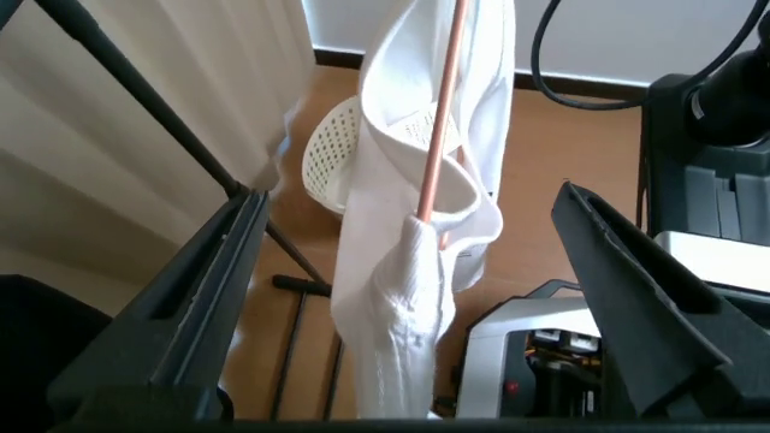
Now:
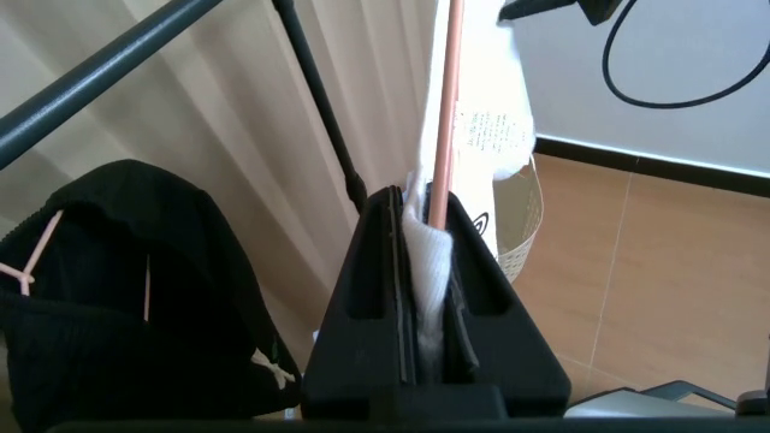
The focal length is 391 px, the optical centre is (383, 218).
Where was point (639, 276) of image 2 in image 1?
[513, 186]
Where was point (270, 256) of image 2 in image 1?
[149, 262]
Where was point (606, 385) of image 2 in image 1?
[497, 291]
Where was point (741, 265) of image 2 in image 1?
[588, 162]
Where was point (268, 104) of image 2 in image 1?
[89, 94]
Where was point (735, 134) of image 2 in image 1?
[580, 44]
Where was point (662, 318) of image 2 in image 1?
[534, 221]
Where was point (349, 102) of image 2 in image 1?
[196, 63]
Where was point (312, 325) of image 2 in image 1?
hidden
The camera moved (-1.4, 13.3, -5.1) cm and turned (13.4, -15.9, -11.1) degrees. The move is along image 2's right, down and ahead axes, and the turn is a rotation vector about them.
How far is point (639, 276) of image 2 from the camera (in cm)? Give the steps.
Same point in image 1: (513, 186)
Lens distortion: small
Corrected for the turn = (513, 186) rotated by (-13.4, 15.9, 11.1) degrees = (648, 322)
Parallax in y = 322 - 276 = 46 px
Pixels from centre = 322 - 218 = 104 px
Depth = (focal length · move down - pixels from centre · move ahead) / parallax = (391 · 13.3 - 104 · (-5.1)) / 46 = (5200.3 - (-530.4)) / 46 = 5730.7 / 46 = 124.6 cm
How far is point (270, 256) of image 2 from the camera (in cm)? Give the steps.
Same point in image 1: (149, 262)
Lens distortion: small
Corrected for the turn = (149, 262) rotated by (-13.4, 15.9, 11.1) degrees = (260, 314)
Parallax in y = 314 - 256 = 58 px
Pixels from centre = 314 - 218 = 96 px
Depth = (focal length · move down - pixels from centre · move ahead) / parallax = (391 · 13.3 - 96 · (-5.1)) / 58 = (5200.3 - (-489.6)) / 58 = 5689.9 / 58 = 98.1 cm
